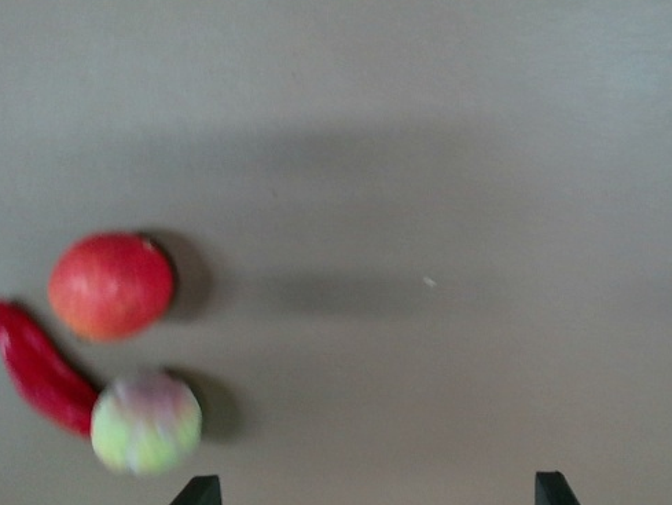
1. Width across the red fruit, please.
Approximately 8.2 centimetres
